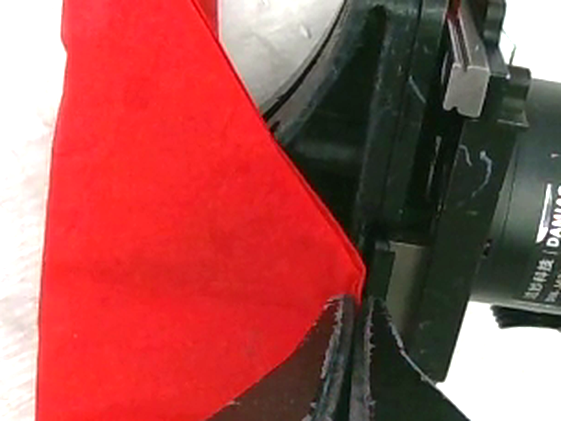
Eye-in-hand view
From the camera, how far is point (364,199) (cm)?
14.8

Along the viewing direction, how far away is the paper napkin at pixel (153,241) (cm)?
18.8

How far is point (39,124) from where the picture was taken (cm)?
21.3

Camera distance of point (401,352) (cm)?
10.8

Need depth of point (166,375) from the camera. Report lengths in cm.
18.9

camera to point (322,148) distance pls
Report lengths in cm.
15.3

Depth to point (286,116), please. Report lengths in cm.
16.4

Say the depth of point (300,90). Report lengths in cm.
16.4

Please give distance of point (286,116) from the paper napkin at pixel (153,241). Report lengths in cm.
5.0

